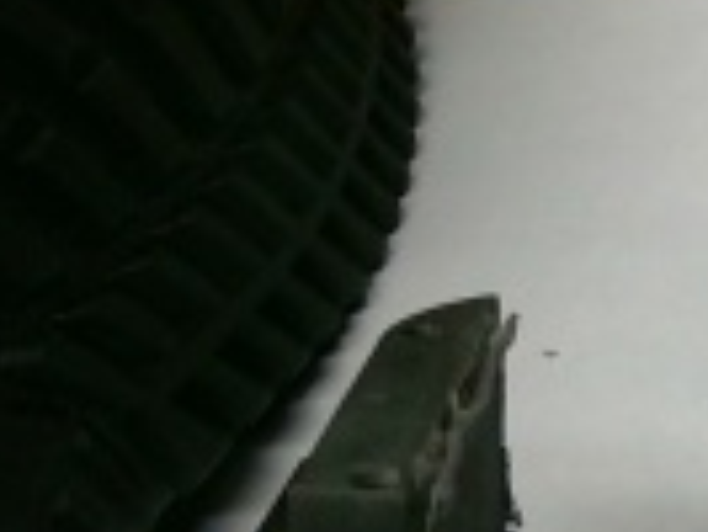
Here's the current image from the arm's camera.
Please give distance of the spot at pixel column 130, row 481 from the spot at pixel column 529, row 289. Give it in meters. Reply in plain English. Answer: The spot at pixel column 529, row 289 lies at a distance from the spot at pixel column 130, row 481 of about 0.061 metres.
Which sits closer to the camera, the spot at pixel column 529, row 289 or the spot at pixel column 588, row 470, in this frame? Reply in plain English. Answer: Out of the spot at pixel column 529, row 289 and the spot at pixel column 588, row 470, closest to the camera is the spot at pixel column 588, row 470.
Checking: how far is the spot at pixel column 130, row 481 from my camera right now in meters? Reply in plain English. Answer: From the viewpoint of this photo, the spot at pixel column 130, row 481 is 0.152 metres away.
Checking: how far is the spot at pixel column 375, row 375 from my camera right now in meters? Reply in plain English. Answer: From where the picture was taken, the spot at pixel column 375, row 375 is about 0.090 metres away.
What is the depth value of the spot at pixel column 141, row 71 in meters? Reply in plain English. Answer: The z-distance from the camera to the spot at pixel column 141, row 71 is 0.164 metres.
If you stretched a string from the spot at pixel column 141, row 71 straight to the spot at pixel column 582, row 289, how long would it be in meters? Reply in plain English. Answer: From the spot at pixel column 141, row 71 to the spot at pixel column 582, row 289 it is 0.066 metres.
